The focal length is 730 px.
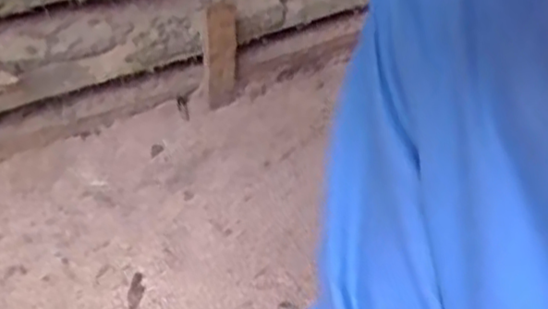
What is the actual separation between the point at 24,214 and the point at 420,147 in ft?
2.624

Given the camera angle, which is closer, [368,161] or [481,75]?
[481,75]

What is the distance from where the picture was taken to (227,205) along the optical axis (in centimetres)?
107.2

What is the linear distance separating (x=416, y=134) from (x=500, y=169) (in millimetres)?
38

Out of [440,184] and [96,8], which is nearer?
[440,184]

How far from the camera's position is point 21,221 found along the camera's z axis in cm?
98.7

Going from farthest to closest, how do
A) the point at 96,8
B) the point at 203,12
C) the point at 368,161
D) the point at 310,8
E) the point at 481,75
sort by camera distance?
the point at 310,8 → the point at 203,12 → the point at 96,8 → the point at 368,161 → the point at 481,75

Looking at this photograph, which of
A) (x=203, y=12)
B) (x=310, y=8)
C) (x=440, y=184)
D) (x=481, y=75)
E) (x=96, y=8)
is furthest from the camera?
(x=310, y=8)

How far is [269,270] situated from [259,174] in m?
0.188

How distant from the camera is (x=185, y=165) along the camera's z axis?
3.591ft

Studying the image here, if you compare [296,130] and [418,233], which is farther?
[296,130]

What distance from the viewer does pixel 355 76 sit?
1.105 feet

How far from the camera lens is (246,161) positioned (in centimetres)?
113.9

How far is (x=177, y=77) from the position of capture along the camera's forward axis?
1126 mm

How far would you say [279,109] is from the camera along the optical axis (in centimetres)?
122.5

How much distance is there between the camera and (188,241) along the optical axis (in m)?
1.007

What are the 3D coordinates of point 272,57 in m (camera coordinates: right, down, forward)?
(-0.003, -0.160, 1.219)

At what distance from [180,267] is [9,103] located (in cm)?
32.9

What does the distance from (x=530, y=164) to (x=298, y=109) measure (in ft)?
3.184

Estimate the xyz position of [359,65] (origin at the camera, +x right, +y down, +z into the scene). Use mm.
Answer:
(39, -40, 333)

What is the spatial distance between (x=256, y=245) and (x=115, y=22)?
1.222 feet

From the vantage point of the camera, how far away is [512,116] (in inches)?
10.89

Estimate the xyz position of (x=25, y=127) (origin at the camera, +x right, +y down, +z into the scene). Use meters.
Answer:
(-0.359, -0.039, 1.053)
